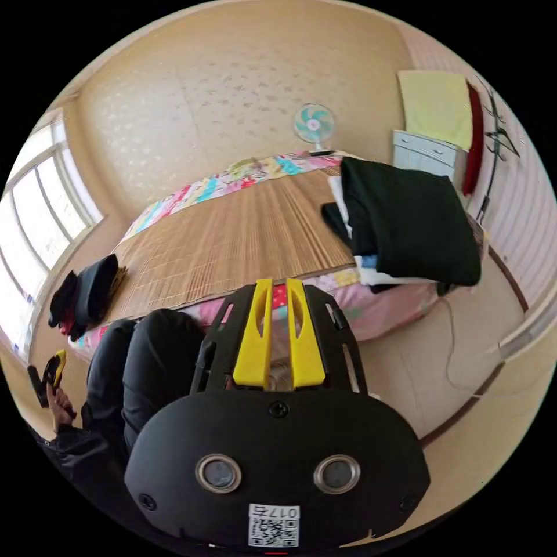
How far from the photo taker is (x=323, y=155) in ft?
3.425

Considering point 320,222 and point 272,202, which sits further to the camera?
point 272,202

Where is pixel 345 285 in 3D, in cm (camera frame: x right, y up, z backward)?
(13.2, 0.0, -31.1)

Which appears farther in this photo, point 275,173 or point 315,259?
point 275,173

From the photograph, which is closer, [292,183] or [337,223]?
[337,223]

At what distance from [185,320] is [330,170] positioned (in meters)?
1.000

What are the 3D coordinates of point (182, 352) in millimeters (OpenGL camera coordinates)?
(-186, -129, -264)

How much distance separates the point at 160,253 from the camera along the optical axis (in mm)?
589

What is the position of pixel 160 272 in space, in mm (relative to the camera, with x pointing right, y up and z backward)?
(-426, 45, -489)

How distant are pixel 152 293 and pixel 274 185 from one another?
2.460 feet

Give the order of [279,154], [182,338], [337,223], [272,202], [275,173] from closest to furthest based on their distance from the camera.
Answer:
1. [182,338]
2. [337,223]
3. [272,202]
4. [275,173]
5. [279,154]

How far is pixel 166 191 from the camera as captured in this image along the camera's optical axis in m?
1.332

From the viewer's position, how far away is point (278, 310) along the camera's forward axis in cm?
31.6

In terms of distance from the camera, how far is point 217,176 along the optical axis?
1.256 m

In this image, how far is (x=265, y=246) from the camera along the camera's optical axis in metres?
0.439

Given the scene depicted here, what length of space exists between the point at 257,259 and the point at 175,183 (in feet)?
5.546

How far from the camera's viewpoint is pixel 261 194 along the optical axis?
0.714m

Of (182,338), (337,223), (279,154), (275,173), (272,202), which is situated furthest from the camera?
(279,154)

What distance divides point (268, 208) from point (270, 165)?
0.837m

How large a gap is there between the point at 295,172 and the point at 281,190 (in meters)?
0.289

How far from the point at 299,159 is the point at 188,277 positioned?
1248 millimetres

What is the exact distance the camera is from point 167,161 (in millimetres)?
1111

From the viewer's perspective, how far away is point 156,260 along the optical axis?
55.9cm
